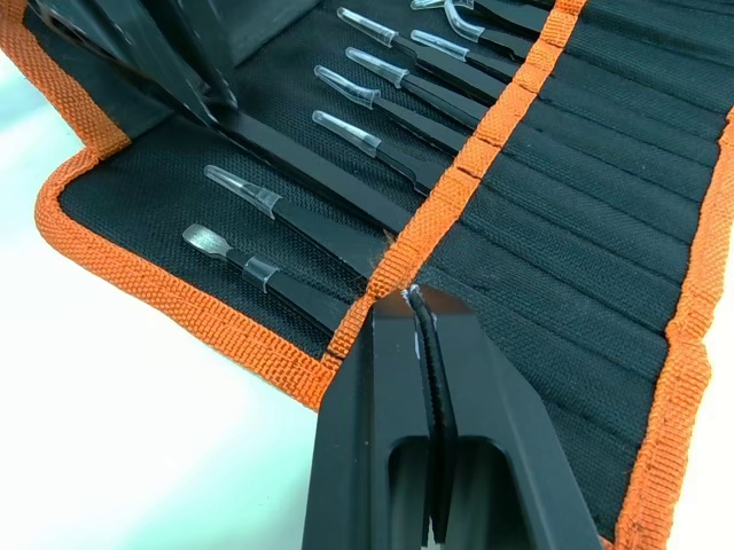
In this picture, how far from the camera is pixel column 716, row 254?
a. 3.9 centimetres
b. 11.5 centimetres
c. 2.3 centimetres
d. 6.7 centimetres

b

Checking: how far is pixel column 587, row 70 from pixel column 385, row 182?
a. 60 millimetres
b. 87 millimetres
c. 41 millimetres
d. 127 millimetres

b

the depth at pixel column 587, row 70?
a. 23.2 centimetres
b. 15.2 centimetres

b

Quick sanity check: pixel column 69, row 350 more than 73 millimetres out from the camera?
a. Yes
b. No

a

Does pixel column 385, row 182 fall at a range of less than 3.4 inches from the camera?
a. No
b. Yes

a

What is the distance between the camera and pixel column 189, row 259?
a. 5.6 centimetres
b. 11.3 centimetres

b

